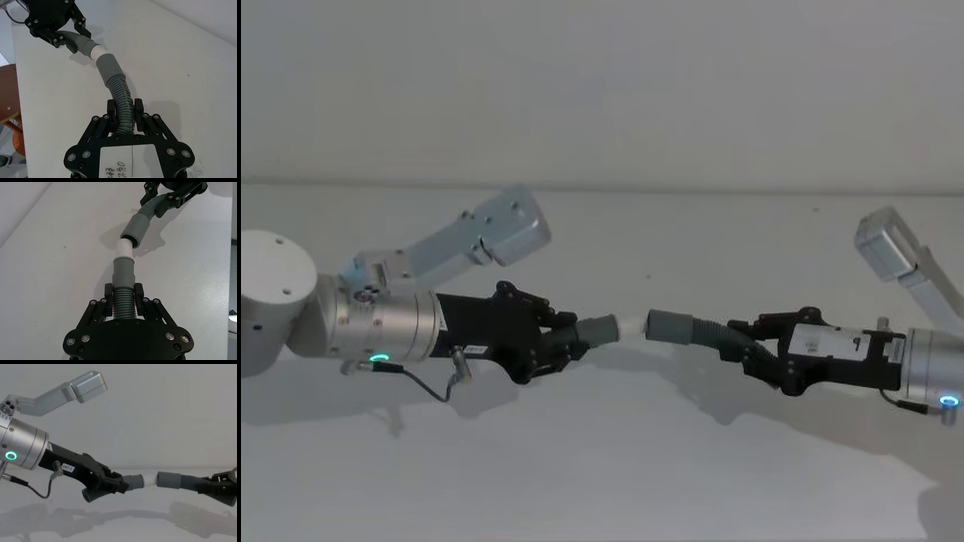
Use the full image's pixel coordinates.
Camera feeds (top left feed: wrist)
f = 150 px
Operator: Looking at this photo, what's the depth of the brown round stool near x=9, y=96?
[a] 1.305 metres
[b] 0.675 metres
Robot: b
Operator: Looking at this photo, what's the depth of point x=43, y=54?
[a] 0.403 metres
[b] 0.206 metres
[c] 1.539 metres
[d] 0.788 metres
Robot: a
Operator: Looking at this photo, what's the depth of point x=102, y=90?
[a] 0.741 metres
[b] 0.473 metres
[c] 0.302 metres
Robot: c
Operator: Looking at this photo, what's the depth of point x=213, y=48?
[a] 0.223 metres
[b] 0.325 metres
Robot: b
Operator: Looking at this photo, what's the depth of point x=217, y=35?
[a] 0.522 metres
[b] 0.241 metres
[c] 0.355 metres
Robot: c
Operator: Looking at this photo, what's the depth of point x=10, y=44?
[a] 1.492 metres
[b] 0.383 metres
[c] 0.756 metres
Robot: c
